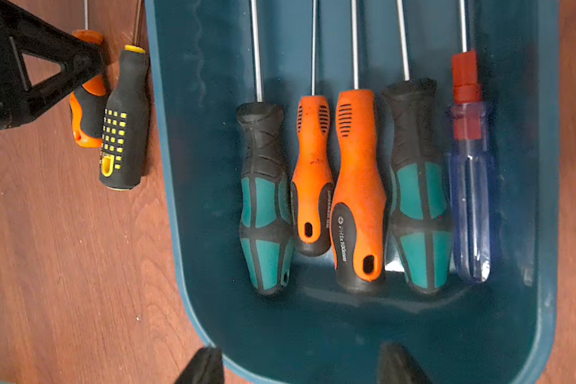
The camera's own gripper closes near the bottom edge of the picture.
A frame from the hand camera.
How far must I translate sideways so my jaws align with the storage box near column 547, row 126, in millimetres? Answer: My estimate is 74 mm right.
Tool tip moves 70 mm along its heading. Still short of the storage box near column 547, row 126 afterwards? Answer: nope
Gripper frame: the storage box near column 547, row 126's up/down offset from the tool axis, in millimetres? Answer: Offset is 48 mm up.
